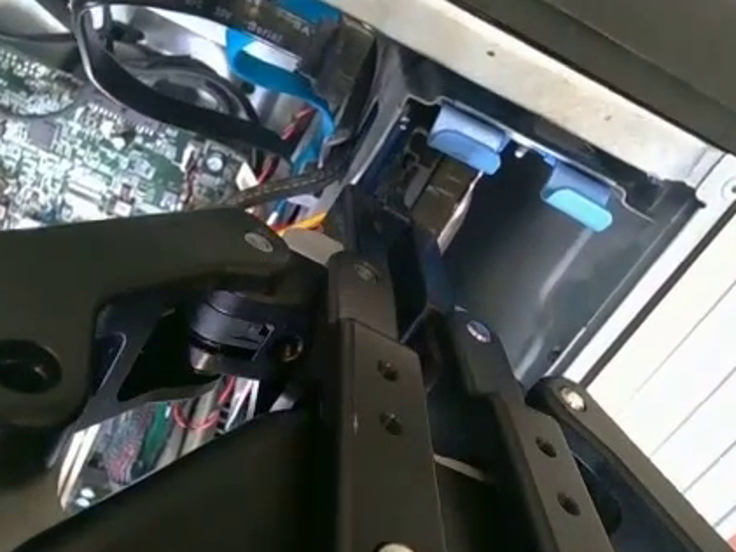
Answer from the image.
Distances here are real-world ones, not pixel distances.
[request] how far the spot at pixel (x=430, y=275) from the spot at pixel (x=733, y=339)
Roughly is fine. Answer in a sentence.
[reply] distance from the spot at pixel (x=430, y=275) to the spot at pixel (x=733, y=339) is roughly 311 millimetres
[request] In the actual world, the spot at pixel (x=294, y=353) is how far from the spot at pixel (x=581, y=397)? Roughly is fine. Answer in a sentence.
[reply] In the real scene, the spot at pixel (x=294, y=353) and the spot at pixel (x=581, y=397) are separated by 48 millimetres, point to point.
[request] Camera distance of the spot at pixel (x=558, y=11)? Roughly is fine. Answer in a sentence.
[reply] Looking through the camera, the spot at pixel (x=558, y=11) is about 129 millimetres away.
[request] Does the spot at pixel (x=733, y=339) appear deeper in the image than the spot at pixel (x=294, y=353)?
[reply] yes
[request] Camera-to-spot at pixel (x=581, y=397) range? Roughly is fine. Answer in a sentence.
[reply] From where the picture was taken, the spot at pixel (x=581, y=397) is about 117 millimetres away.
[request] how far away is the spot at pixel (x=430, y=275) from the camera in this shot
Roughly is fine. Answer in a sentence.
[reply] Measured from the camera, the spot at pixel (x=430, y=275) is 135 millimetres away.
